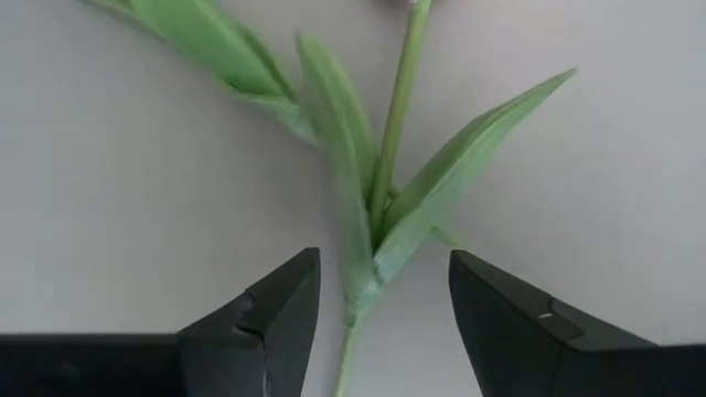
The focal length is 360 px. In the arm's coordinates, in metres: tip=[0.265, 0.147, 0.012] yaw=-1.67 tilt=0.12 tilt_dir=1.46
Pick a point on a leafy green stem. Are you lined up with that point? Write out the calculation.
Leafy green stem: pixel (380, 210)
Spot straight below the gripper: (389, 260)
Offset right in the picture: about -0.003 m
Offset up in the picture: about 0.015 m
Picture right, in the arm's axes = (cos(yaw), sin(yaw)) = (cos(-1.67), sin(-1.67)) = (-0.099, -0.995)
Picture up, in the arm's axes = (-sin(yaw), cos(yaw)) = (0.995, -0.099)
Move = offset right * picture right + offset up * picture up = -0.003 * (-0.099, -0.995) + 0.015 * (0.995, -0.099) = (0.015, 0.002) m
Goal = tip + move = (0.265, 0.147) + (0.015, 0.002) = (0.280, 0.149) m
Length of the move = sqrt(0.015^2 + 0.002^2) = 0.015 m
Lined up (within 0.02 m)? 0.015 < 0.02, so yes
